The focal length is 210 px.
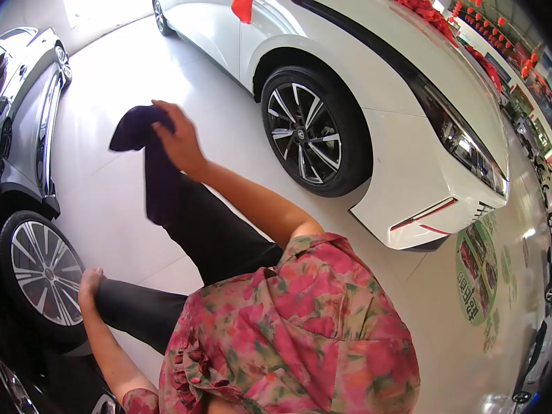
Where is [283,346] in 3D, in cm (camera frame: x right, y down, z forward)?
(0.9, 12.7, 16.4)

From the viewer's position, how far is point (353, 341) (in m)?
0.159

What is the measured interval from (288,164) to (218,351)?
99.0 cm

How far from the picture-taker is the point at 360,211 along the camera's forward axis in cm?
80.1

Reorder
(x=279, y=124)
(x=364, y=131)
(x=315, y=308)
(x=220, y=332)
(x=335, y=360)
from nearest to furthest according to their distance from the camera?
(x=335, y=360) → (x=315, y=308) → (x=220, y=332) → (x=364, y=131) → (x=279, y=124)

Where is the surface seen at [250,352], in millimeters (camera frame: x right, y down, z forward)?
(-25, 159, 191)

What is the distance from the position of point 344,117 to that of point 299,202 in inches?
27.35

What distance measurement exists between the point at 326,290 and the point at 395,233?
68.3 centimetres

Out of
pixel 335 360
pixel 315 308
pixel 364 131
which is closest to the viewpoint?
pixel 335 360

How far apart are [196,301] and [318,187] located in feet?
2.451

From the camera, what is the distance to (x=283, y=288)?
0.269 metres

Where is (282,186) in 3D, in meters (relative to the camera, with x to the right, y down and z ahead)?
(0.038, -0.128, 1.305)

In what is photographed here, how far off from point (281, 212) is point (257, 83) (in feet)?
2.658

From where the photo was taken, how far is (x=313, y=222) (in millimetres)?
395

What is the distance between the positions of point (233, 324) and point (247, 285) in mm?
75

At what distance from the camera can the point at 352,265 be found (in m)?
0.263

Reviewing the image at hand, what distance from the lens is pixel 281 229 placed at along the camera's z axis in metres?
0.394

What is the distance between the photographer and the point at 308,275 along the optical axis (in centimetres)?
27.0

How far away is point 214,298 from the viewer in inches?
11.54

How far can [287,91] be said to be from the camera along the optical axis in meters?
0.776

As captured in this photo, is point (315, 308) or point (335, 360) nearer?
point (335, 360)
